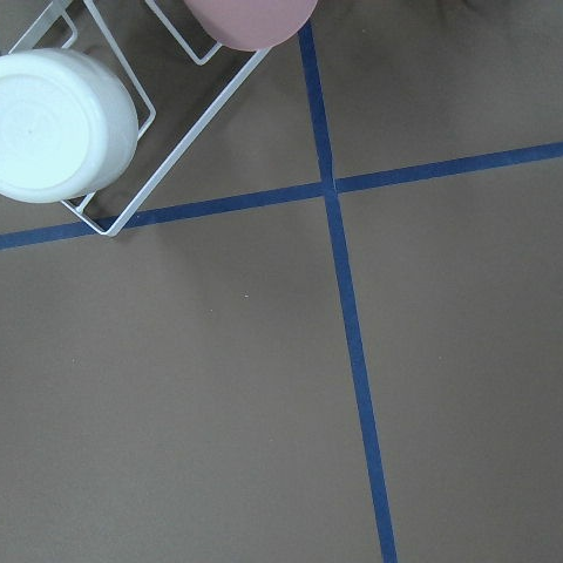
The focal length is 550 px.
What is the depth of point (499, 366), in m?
0.367
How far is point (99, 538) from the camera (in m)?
0.377
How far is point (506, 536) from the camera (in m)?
0.368
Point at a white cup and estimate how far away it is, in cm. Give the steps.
Pixel: (46, 122)
Edge pixels: (30, 51), (60, 199)
Size in the image = sqrt((60 - 30)**2 + (199 - 51)**2) = 151 px
Actual size ~ 5.7 cm
Depth = focal length * actual size / size in the image = 550 * 5.7 / 151 = 20.8 cm
